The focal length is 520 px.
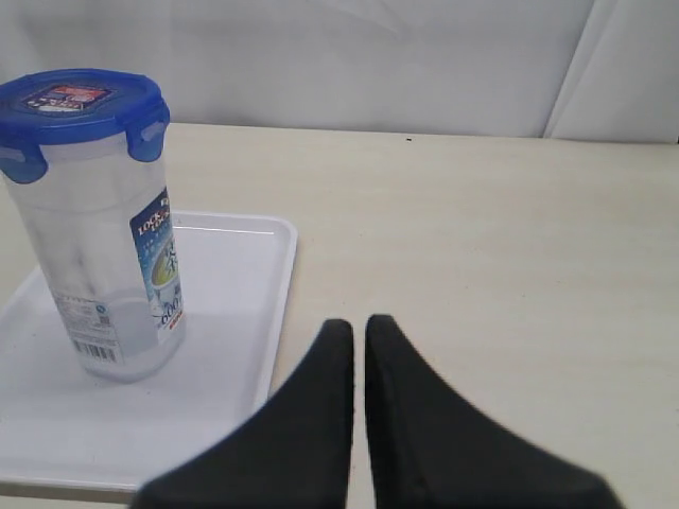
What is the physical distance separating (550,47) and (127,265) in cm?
54.8

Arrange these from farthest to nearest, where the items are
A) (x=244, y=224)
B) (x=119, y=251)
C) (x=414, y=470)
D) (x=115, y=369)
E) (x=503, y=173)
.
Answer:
(x=503, y=173)
(x=244, y=224)
(x=115, y=369)
(x=119, y=251)
(x=414, y=470)

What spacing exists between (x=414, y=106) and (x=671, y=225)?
31.8cm

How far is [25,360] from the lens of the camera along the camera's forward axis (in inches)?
13.82

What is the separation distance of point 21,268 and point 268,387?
0.787 feet

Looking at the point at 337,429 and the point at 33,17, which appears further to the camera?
the point at 33,17

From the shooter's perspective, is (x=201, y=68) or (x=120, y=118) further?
(x=201, y=68)

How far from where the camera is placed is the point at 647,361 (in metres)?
0.38

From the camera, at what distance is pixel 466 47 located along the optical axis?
0.63 meters

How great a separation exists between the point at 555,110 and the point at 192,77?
1.520 ft

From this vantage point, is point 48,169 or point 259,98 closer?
point 48,169

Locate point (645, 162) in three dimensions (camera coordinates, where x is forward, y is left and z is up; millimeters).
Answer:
(655, -381, 86)

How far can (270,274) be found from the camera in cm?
43.9

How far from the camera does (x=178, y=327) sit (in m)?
0.36

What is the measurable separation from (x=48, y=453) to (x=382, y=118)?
52.6cm

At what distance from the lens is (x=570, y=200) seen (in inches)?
22.35

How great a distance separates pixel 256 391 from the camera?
1.112 feet

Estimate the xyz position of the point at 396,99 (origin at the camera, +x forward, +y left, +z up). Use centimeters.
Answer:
(67.0, -7.4, 17.0)

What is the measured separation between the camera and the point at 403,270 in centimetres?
45.2

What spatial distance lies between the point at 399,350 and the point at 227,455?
0.04 meters

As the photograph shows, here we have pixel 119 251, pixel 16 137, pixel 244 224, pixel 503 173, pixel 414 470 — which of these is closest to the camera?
pixel 414 470

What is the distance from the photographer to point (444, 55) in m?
0.63

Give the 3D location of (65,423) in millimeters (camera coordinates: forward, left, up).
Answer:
(314, 162, -114)
